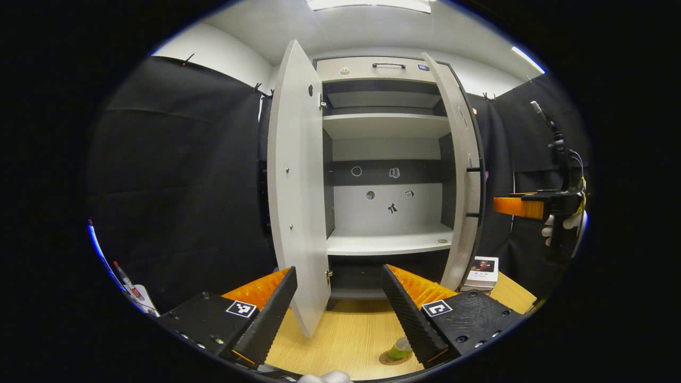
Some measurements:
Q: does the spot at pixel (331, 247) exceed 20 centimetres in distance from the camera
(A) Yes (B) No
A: (A) Yes
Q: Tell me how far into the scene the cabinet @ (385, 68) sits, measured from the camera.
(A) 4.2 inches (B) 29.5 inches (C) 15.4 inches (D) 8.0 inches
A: (C) 15.4 inches
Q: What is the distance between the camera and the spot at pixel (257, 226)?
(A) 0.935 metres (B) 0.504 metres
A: (A) 0.935 metres
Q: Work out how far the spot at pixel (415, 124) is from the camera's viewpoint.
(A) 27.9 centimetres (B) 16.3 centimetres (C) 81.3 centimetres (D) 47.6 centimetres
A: (D) 47.6 centimetres
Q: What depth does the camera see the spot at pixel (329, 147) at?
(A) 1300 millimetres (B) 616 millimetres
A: (B) 616 millimetres
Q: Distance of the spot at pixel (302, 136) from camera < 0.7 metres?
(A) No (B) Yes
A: (B) Yes
